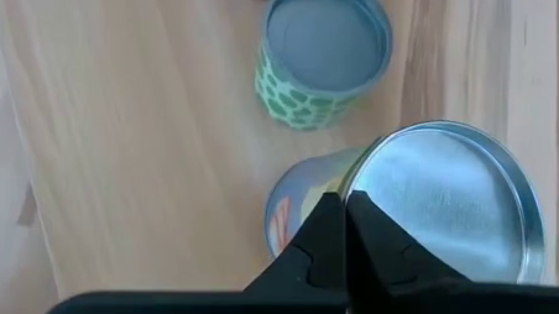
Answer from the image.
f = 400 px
Operator: Please tell me the depth of the point at column 56, row 167 as seen from the camera. Measure in mm.
Robot: Somewhere near 199 millimetres.
Operator: Estimate the distance that separates the point at column 56, row 167 and the point at column 531, row 231. Measure in mm.
Robot: Roughly 204 millimetres.
Operator: Using depth, how far is the point at column 103, row 203 from the point at column 244, row 12 (mm)?
Robot: Around 123 millimetres.
Operator: Give me the depth of the point at column 302, row 63. Measure in mm.
Robot: Looks like 166 millimetres.
Operator: What's the camera depth reading for the point at column 103, row 203 (mm)?
Robot: Its depth is about 197 millimetres.
